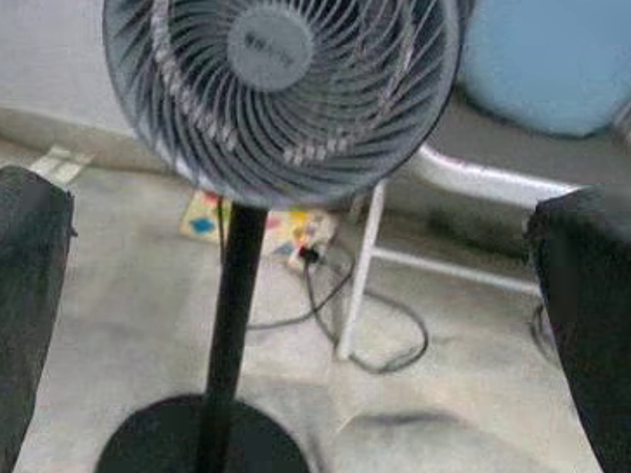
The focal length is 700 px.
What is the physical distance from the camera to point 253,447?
3.157ft

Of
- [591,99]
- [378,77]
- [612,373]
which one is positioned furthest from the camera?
[591,99]

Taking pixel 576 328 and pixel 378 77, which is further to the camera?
pixel 378 77

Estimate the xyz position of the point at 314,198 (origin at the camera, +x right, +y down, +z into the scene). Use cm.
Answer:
(-0.1, -2.9, 53.1)

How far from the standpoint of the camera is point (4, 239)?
0.241 ft

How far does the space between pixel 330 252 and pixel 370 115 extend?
83.0cm

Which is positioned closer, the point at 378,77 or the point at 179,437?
the point at 378,77

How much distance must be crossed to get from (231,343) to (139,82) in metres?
0.35

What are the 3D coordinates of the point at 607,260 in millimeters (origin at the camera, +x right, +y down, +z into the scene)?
(33, 3, 86)

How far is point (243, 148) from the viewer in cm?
52.7

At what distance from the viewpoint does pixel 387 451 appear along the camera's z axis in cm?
102.9

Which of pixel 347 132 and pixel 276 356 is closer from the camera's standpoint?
pixel 347 132

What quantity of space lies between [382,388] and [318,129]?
679mm

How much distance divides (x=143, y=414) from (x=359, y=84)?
25.27 inches

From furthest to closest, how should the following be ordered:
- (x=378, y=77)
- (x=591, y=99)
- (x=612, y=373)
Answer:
1. (x=591, y=99)
2. (x=378, y=77)
3. (x=612, y=373)

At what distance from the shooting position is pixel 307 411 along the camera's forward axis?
1.05 metres

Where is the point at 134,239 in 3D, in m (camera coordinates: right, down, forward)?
(-0.329, 0.006, 1.260)

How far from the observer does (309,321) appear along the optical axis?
3.903 ft

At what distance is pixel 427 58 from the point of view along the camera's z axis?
1.598 feet

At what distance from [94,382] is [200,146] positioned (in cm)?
60.2

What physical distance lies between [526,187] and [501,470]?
15.69 inches

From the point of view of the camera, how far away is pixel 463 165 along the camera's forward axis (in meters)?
0.96

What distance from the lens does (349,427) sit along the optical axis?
104.6cm
